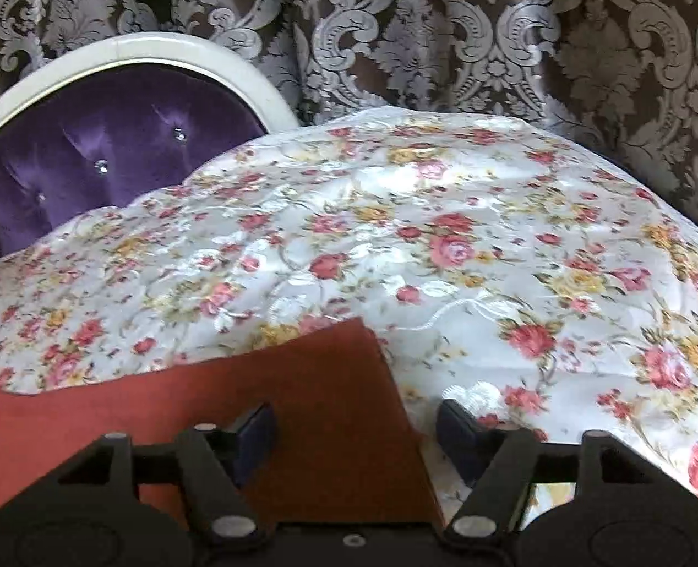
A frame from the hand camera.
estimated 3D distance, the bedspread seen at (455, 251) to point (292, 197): 14.2 centimeters
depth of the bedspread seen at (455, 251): 20.7 centimeters
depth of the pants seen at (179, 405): 15.3 centimeters
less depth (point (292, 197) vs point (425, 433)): Point (425, 433)
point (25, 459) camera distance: 13.8 centimeters
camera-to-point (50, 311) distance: 24.8 centimeters
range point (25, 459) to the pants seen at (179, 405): 9.5 centimeters
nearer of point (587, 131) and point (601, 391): Point (601, 391)
